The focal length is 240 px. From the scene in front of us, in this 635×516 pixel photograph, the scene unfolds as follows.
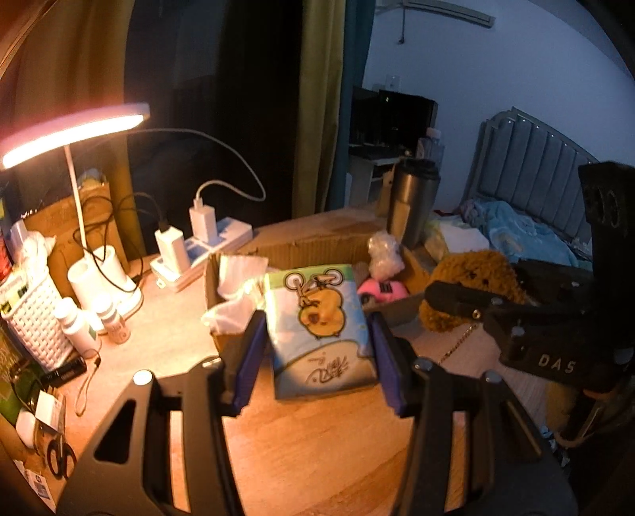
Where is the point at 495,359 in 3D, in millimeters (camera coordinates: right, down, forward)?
(255, 145, 252)

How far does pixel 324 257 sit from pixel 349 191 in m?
0.987

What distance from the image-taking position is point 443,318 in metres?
0.143

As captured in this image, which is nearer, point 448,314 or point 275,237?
point 448,314

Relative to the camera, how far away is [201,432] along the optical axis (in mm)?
45

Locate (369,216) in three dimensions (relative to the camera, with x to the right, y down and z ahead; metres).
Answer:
(0.129, -0.098, 0.567)

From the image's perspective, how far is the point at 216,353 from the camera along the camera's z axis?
0.250 m

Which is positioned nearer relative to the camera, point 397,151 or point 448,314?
point 448,314

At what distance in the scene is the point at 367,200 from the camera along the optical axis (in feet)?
4.114

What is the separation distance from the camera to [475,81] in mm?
1237

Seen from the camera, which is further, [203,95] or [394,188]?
[203,95]

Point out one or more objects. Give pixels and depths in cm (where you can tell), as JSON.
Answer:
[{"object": "brown plush toy", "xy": [476, 278], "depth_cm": 12.9}, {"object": "tissue pack", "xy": [318, 326], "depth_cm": 10.4}, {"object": "table", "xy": [318, 445], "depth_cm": 17.8}, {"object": "cardboard box", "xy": [221, 341]}]

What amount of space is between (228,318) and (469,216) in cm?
174.4

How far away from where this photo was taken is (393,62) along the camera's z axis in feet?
4.781

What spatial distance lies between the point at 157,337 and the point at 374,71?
7.312 feet

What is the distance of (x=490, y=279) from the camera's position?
124mm

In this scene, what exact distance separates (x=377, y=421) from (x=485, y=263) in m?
0.183

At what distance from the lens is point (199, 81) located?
546 mm
